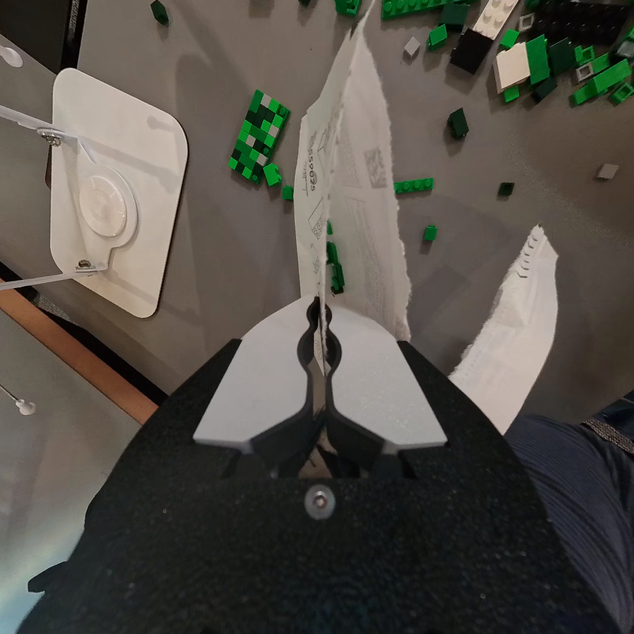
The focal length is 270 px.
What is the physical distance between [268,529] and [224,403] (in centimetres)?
3.4

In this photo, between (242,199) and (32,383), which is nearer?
(242,199)

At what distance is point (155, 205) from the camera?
28.2cm

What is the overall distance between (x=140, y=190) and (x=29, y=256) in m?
0.228

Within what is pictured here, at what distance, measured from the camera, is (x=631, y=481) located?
18.7 centimetres

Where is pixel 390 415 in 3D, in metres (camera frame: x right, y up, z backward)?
(0.019, -0.026, -0.070)

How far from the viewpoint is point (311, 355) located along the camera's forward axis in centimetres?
10.7

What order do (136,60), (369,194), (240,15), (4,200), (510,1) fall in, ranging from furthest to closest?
(4,200) > (136,60) > (240,15) > (510,1) > (369,194)

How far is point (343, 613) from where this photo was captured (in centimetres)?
3.8

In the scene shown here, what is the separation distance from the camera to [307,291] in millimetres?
181

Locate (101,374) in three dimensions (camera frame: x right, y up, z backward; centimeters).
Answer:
(-27.7, -7.5, -34.2)

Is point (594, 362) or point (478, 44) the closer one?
point (478, 44)

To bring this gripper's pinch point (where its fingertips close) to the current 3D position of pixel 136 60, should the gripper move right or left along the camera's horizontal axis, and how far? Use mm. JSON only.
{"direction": "left", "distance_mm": 168}

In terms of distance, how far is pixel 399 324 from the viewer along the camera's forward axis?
11.2 cm

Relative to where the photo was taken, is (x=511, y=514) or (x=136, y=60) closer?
(x=511, y=514)

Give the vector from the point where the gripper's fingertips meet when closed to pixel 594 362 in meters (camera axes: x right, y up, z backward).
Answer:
(0.223, -0.046, -0.071)

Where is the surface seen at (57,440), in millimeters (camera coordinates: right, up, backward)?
(-383, -182, -393)

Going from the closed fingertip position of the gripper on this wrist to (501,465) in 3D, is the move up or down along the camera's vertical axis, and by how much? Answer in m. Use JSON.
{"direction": "down", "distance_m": 0.042}

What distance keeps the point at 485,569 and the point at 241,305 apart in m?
0.279

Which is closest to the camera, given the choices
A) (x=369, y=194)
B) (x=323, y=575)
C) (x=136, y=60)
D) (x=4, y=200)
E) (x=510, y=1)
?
(x=323, y=575)

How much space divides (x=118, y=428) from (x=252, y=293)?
25.5 cm

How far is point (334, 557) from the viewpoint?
0.141 ft

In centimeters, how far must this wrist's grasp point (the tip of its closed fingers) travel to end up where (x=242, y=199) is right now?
17.1

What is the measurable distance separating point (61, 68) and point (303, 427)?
0.429 m

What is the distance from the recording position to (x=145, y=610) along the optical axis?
0.038 m

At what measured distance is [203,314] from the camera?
31.1 cm

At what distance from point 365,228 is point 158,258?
28.7cm
